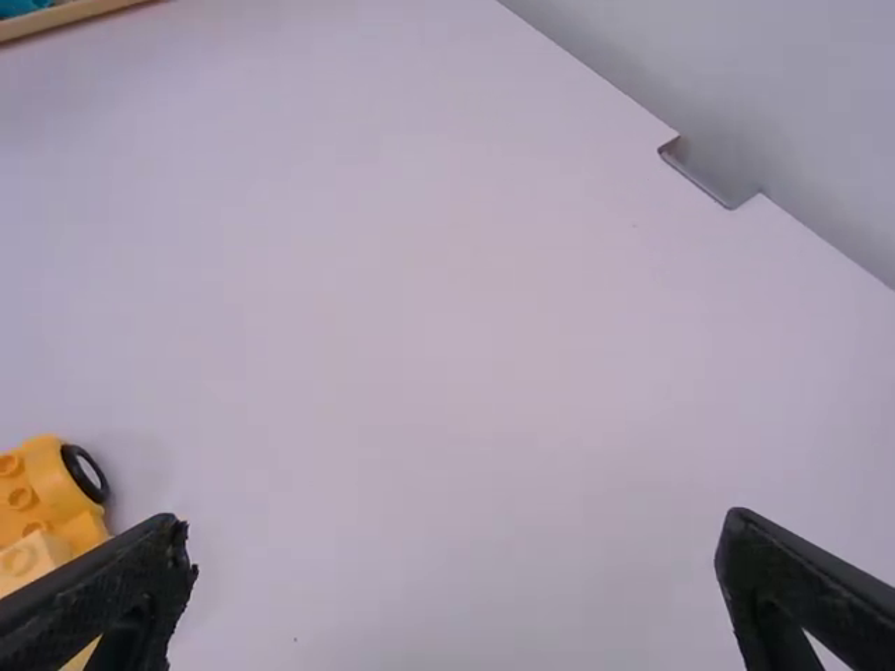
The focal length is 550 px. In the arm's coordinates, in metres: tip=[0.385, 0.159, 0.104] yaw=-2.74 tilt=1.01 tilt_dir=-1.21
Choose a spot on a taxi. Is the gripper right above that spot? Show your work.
Taxi: pixel (55, 491)
Where the gripper would land: (429, 621)
Error right in the picture ~ -0.143 m
Error up in the picture ~ 0.040 m
Picture right, in the arm's axes = (cos(yaw), sin(yaw)) = (cos(-2.74), sin(-2.74)) = (-0.920, -0.391)
Picture up, in the arm's axes = (-sin(yaw), cos(yaw)) = (0.391, -0.920)
Move = error right * picture right + error up * picture up = -0.143 * (-0.920, -0.391) + 0.040 * (0.391, -0.920) = (0.147, 0.019) m
Goal = tip + move = (0.385, 0.159) + (0.147, 0.019) = (0.532, 0.178) m
Length of the move = sqrt(0.147**2 + 0.019**2) = 0.148 m
Lined up (within 0.02 m)? 0.148 >= 0.02, so no
